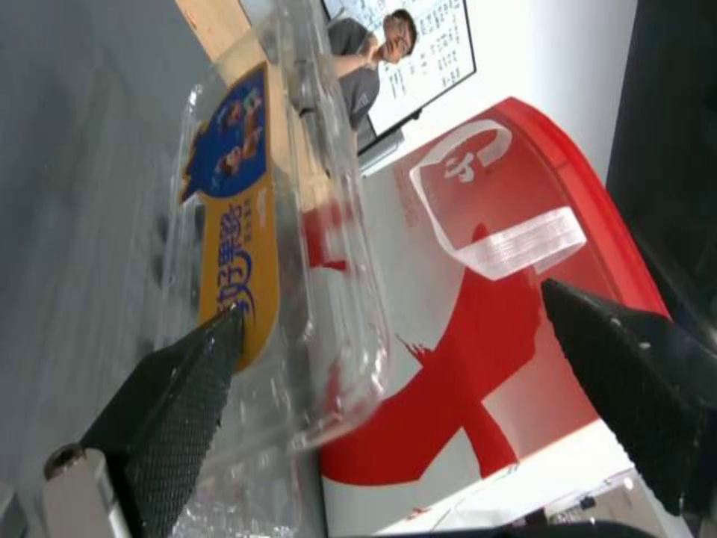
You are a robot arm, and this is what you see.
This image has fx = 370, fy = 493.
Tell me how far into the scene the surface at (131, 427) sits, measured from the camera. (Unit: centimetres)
6.9 centimetres
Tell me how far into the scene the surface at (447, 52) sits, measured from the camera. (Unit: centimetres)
272.9 centimetres
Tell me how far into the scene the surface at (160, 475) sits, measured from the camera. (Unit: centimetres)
7.2 centimetres
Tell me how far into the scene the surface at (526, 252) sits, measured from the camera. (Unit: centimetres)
24.7 centimetres
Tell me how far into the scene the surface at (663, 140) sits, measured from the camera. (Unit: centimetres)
340.8 centimetres
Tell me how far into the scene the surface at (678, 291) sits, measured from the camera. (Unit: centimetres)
363.0 centimetres
